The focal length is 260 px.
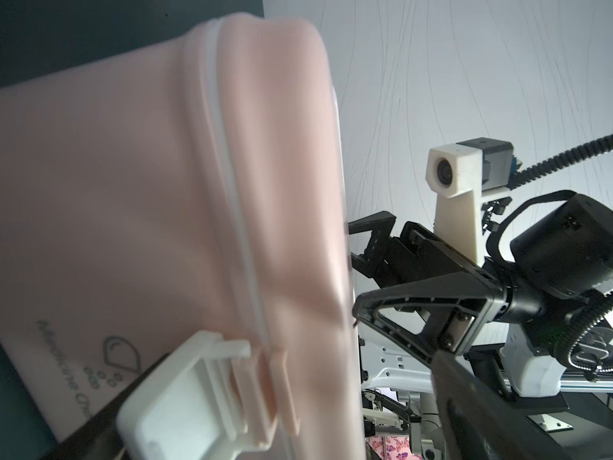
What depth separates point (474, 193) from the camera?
18.1 centimetres

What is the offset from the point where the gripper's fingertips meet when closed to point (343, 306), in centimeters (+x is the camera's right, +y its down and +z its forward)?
(1.5, -2.0, 0.6)

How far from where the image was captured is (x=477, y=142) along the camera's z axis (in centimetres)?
18.7

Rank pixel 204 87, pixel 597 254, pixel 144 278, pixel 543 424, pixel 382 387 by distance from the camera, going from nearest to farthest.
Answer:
pixel 204 87 → pixel 144 278 → pixel 597 254 → pixel 382 387 → pixel 543 424

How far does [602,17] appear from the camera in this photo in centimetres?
54.1

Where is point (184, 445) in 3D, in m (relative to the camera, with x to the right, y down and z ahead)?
(-0.035, 0.057, 0.074)

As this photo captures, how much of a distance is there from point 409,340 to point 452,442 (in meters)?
0.096

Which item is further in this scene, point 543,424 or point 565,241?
point 543,424

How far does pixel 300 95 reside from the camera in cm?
6.5

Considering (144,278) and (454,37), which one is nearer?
(144,278)

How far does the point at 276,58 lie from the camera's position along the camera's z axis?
2.52 inches

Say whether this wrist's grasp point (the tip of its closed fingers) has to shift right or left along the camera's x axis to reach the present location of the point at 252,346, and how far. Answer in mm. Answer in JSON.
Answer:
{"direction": "left", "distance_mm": 20}

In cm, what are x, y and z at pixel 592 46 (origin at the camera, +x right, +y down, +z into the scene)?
(62.0, -37.1, 55.3)

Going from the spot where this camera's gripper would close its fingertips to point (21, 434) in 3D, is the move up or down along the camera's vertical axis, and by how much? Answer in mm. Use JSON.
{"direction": "down", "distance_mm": 39}

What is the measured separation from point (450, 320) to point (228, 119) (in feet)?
0.595

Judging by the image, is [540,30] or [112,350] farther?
[540,30]

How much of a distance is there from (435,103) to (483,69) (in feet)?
0.390

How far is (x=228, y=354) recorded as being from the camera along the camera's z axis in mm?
85

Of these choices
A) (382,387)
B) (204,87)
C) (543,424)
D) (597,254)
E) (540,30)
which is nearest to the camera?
(204,87)

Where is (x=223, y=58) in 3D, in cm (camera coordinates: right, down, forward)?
(-2.0, -4.0, 6.2)

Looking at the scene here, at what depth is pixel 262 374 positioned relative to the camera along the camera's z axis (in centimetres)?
9.5

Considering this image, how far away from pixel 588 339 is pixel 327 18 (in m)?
0.719

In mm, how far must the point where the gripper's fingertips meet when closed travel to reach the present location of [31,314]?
109

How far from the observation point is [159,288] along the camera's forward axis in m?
0.094

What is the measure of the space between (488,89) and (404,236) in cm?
57.1

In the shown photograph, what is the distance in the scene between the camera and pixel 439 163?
7.40 inches

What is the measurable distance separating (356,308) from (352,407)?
5.6 cm
